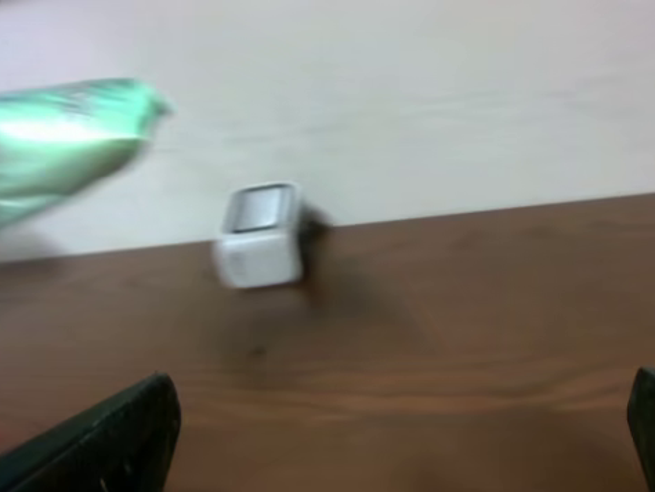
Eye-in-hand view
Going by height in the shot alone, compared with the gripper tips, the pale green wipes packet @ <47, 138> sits higher.
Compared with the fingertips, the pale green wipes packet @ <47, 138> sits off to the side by 14.5 centimeters left.
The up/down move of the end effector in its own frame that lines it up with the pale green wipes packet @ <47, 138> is 3.5 centimeters up.
